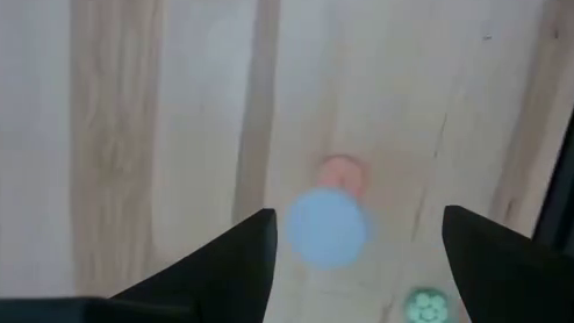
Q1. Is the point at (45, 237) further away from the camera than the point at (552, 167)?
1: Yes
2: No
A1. 1

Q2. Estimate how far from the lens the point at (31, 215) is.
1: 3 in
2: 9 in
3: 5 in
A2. 2

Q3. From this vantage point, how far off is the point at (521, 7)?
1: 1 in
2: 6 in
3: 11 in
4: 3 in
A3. 2

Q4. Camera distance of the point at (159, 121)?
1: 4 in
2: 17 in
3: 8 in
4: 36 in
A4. 3

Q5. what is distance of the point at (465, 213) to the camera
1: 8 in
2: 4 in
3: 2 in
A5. 2

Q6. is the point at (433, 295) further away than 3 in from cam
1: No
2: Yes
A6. 2

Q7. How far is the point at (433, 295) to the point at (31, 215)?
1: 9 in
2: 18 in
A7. 1

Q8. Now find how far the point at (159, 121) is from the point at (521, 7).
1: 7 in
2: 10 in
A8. 1

